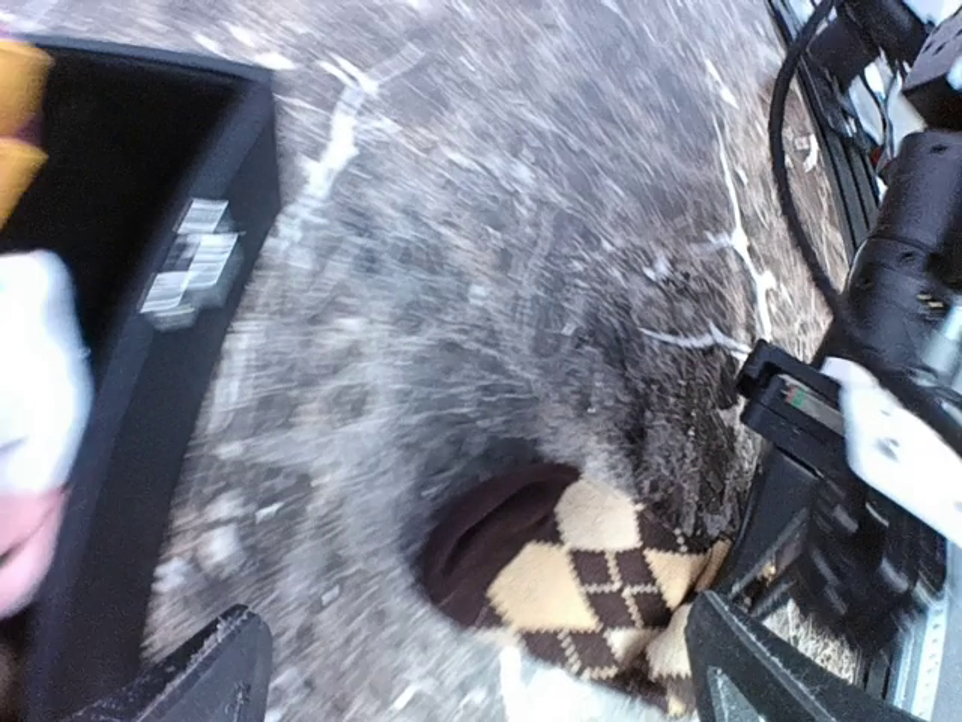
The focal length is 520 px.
Tell me how much farther the gripper must advance to line up with the black box at pixel [158, 136].
Approx. 3.7 in
How far in front of the tool tip does the brown-and-beige diamond sock at pixel [546, 560] sit along the tool axis, ignoring sideways offset?
Approx. 2.6 in
With a tolerance of 2 in, is the gripper pointed at the black box at pixel [158, 136]? (Y/N)
N
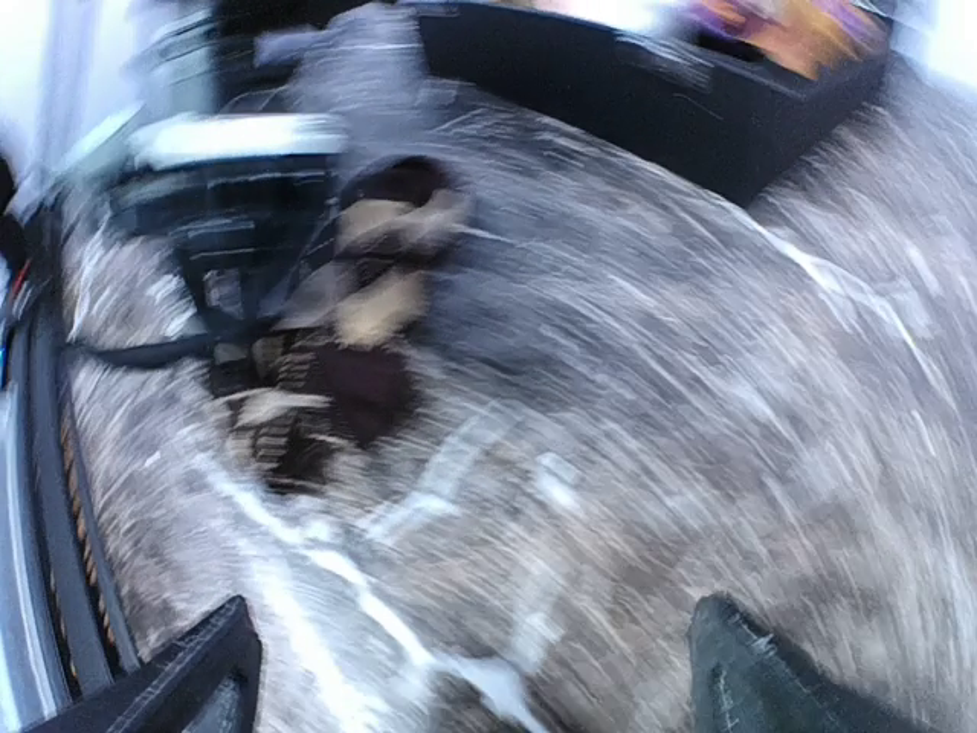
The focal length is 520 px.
Tell me how much farther the gripper must advance to line up with the black box at pixel [704, 107].
Approx. 7.2 in
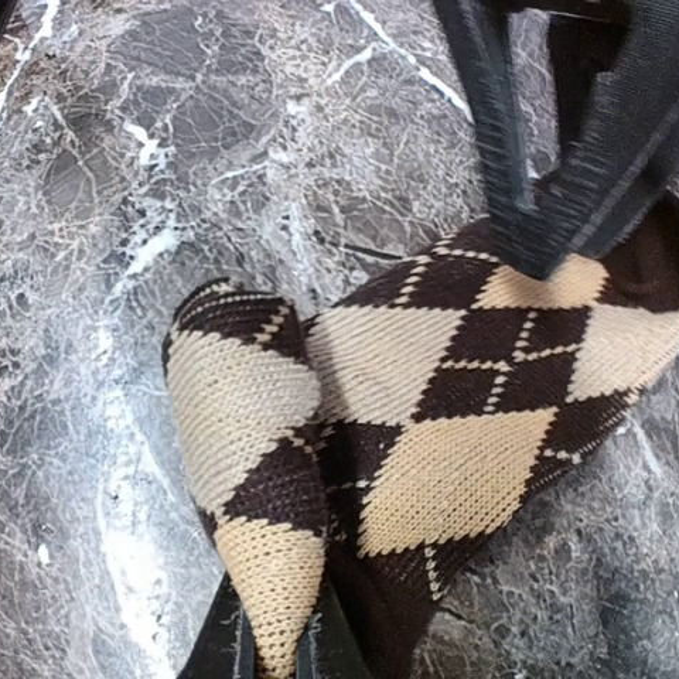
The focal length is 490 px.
Tell me how much farther the gripper must advance to line up with the brown-and-beige diamond-knit sock at pixel [396, 423].
Approx. 1.1 in
